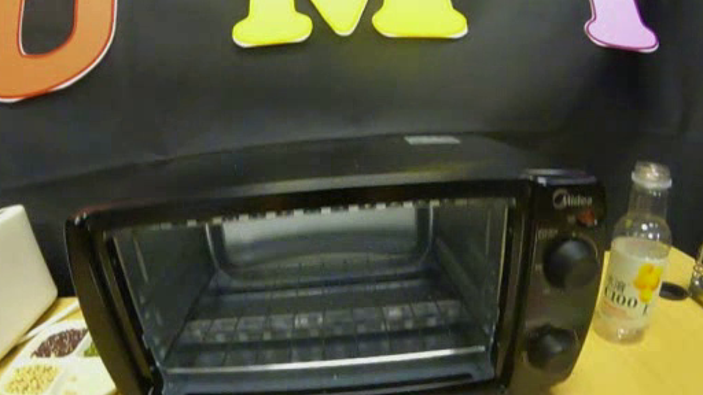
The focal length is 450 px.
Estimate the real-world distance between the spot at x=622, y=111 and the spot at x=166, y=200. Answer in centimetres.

69.6 centimeters.

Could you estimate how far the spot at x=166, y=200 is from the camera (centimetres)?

22.1 centimeters.

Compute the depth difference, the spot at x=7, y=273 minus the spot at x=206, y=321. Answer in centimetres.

5.7 centimeters.

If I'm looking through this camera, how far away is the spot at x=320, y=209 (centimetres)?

22.8 centimeters.

